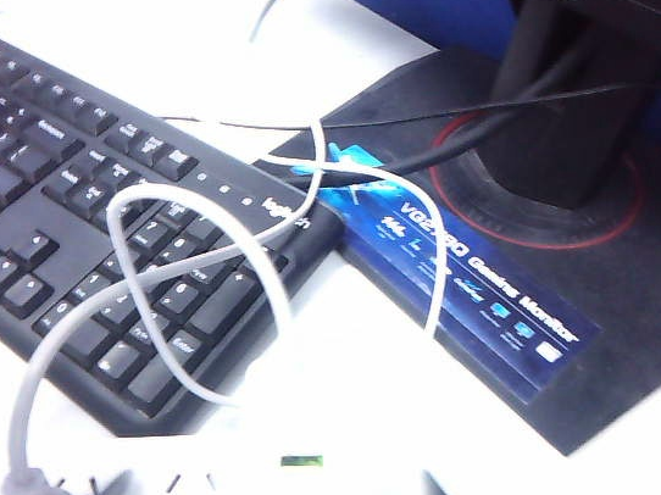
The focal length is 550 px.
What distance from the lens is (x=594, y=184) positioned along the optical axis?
0.947 ft

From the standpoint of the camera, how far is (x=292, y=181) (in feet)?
0.99

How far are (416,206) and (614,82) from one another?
10.8cm

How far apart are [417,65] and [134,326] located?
0.27m

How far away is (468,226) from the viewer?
11.56 inches

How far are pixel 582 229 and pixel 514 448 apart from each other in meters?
0.12

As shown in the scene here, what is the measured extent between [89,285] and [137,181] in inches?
2.52

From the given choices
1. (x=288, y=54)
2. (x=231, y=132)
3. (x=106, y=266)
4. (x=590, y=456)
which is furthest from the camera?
(x=288, y=54)

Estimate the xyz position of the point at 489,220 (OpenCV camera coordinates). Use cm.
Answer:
(8.5, -1.5, 29.6)

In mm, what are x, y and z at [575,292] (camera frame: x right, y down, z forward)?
(118, 21, 267)

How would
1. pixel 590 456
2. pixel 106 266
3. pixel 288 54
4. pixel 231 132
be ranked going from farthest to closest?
pixel 288 54, pixel 231 132, pixel 106 266, pixel 590 456

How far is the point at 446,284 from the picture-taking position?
0.27 m

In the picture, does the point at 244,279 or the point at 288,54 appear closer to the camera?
the point at 244,279

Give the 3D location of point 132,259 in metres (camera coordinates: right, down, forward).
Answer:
(-0.094, 0.006, 0.263)

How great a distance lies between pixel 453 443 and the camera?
232 mm

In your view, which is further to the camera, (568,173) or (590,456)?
(568,173)

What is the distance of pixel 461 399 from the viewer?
24.4 cm

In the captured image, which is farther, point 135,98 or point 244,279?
point 135,98

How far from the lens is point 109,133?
318mm

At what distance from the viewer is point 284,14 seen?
46.2cm

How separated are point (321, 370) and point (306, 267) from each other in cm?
5.0

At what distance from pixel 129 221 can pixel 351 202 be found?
116 mm

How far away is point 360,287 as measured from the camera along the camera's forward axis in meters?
0.28
